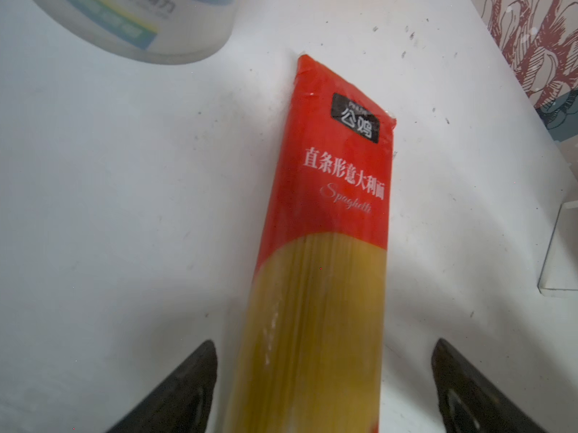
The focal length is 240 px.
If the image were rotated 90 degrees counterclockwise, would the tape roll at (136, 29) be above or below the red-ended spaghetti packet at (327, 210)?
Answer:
Below
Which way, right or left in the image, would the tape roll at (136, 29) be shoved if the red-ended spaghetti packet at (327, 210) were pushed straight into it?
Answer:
Left
